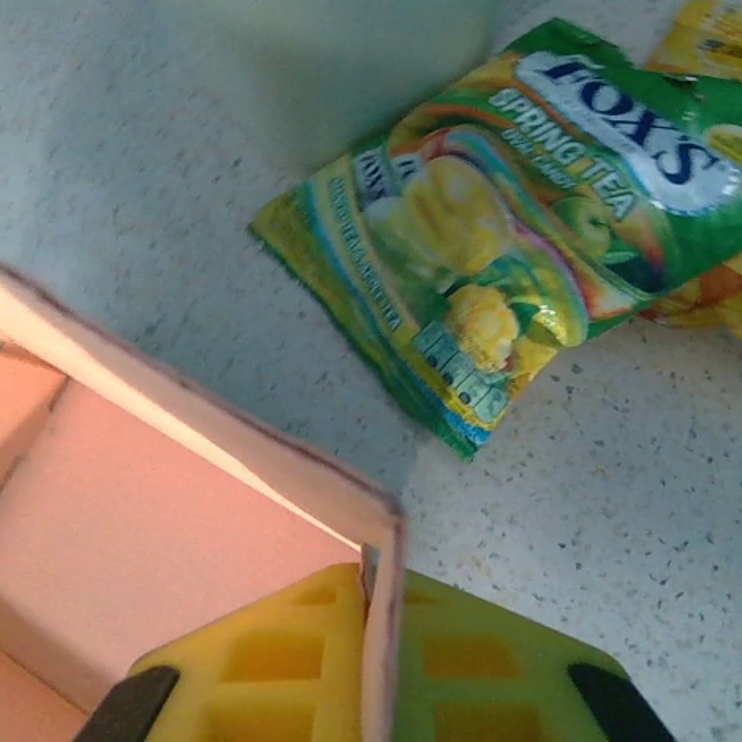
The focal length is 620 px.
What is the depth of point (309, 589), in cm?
8.2
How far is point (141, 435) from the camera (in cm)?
23.1
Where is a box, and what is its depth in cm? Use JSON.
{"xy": [90, 508], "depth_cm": 22.7}
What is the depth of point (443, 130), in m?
0.234
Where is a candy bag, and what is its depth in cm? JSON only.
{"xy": [565, 187], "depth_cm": 21.3}
